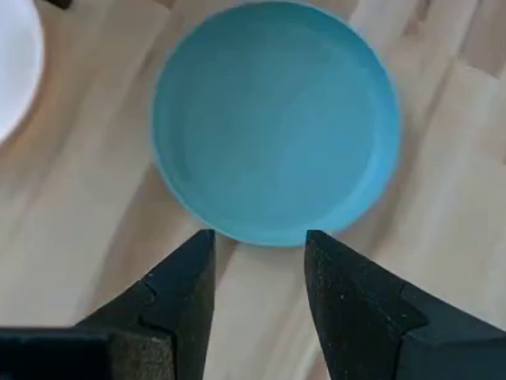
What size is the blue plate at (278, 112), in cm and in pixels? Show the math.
True size ≈ 18.7 cm
Opposite edges: (153, 123), (399, 123)
Size in pixels = 399 − 153 = 246 px
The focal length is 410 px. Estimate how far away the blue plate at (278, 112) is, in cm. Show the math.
Depth = focal length × true size / size in pixels = 410 × 18.7 / 246 = 31.2 cm
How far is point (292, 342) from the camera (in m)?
0.305
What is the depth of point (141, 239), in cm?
30.8
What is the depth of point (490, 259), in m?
0.318
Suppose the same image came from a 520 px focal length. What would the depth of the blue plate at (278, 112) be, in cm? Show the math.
Depth = focal length × true size / size in pixels = 520 × 18.7 / 246 = 39.5 cm
